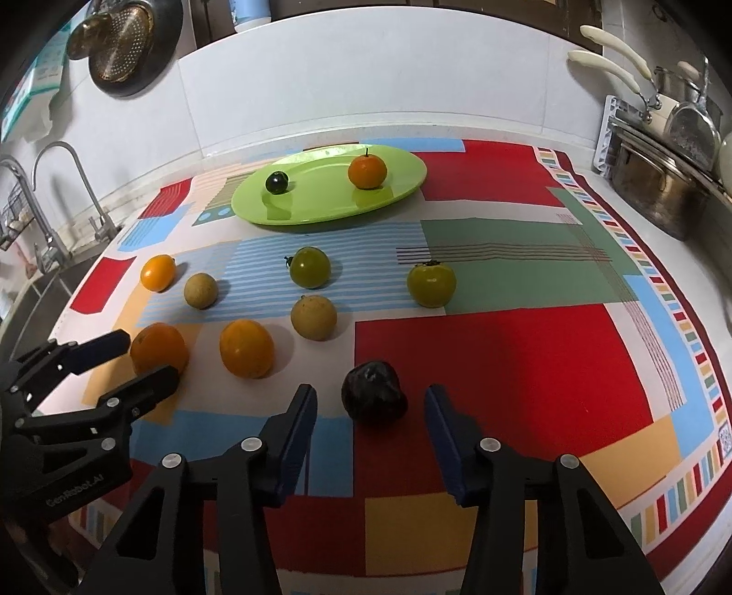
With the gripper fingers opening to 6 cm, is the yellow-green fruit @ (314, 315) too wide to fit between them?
no
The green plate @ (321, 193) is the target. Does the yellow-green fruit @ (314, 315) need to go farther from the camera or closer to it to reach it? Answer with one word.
farther
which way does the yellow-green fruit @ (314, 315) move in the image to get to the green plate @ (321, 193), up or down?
up
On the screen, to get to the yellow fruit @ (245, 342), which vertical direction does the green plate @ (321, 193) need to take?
down
